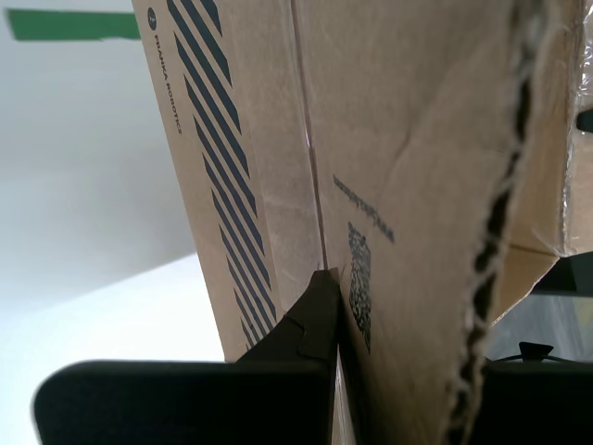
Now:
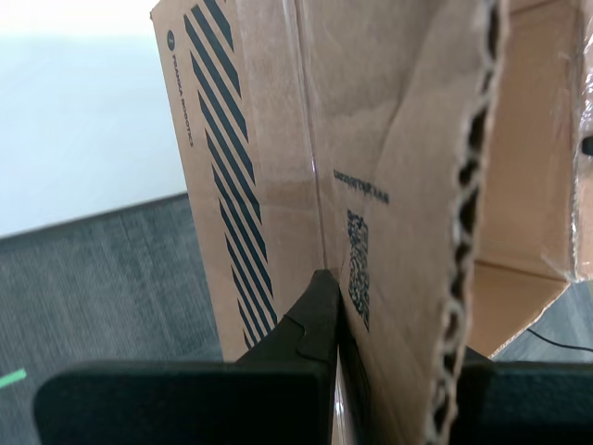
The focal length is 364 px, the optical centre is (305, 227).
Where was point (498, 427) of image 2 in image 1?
on the gripper
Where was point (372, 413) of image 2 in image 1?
on the gripper
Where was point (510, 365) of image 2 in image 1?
on the gripper
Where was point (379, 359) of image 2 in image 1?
on the gripper
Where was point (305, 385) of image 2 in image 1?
on the gripper
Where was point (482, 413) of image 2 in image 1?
on the gripper
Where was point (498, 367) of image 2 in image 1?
on the gripper
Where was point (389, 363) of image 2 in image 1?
on the gripper
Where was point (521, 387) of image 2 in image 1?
on the gripper
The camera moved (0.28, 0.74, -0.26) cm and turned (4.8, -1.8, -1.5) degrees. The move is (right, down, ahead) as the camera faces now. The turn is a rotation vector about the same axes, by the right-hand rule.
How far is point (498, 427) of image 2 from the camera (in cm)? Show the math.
Match in image 1: it moves with the camera, so can't triangulate
Depth ≈ 3.6 cm
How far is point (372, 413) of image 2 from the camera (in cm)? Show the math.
Match in image 1: it moves with the camera, so can't triangulate
Depth ≈ 7.1 cm
